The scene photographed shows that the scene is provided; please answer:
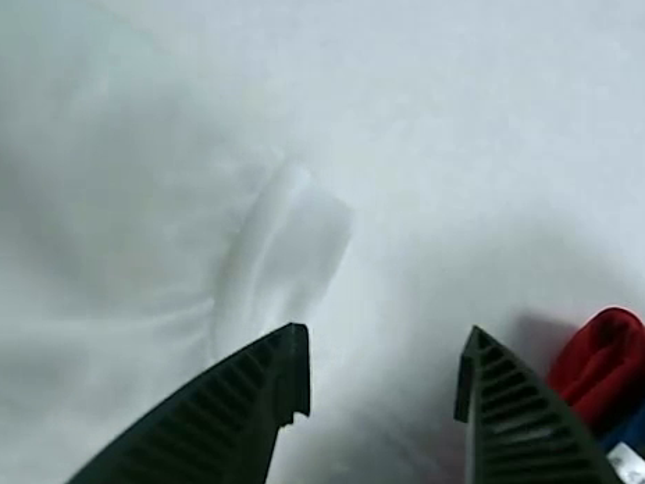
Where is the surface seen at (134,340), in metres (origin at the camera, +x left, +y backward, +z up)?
(0.052, -0.175, -0.027)

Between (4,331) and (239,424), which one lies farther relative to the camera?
(4,331)

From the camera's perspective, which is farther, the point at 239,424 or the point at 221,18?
the point at 221,18

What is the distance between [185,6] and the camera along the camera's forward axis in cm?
19.0

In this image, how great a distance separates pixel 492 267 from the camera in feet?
0.69

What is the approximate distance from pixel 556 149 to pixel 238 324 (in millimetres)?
129

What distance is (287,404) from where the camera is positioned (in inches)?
4.94

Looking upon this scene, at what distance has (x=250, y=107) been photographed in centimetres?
19.2

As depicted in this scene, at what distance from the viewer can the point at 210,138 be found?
187 mm

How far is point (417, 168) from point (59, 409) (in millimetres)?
128

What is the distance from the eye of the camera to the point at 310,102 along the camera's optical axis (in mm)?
198

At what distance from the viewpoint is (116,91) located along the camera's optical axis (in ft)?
0.59

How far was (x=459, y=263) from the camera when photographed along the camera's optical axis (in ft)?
0.68

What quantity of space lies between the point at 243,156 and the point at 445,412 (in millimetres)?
103

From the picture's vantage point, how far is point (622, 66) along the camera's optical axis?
0.24m

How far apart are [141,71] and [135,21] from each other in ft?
0.05

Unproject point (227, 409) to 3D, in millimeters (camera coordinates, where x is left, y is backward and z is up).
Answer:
(16, -107, -28)

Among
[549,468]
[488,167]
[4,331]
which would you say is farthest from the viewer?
[488,167]

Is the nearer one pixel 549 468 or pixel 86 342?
pixel 549 468

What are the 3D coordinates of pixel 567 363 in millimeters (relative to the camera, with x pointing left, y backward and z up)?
(-79, -199, -39)

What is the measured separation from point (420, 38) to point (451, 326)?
0.10 m

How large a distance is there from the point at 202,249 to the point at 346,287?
46 mm

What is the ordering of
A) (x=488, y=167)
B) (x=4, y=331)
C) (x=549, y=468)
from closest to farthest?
(x=549, y=468)
(x=4, y=331)
(x=488, y=167)
